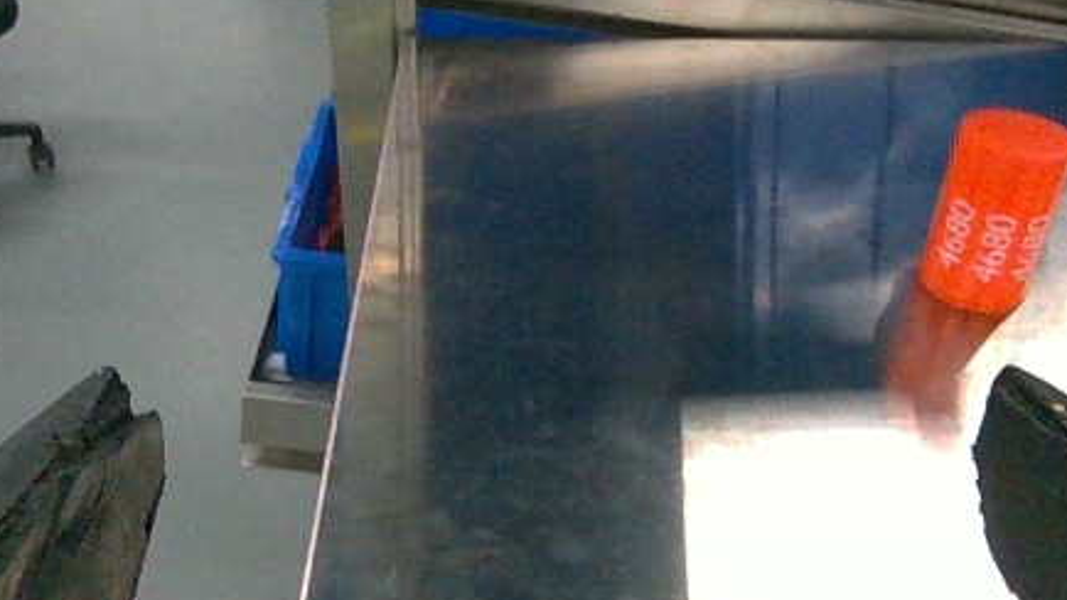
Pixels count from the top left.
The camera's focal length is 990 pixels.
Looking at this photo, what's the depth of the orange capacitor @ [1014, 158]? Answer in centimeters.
41.2 cm or so.

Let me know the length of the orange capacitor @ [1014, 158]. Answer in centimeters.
Around 9.2 cm long.

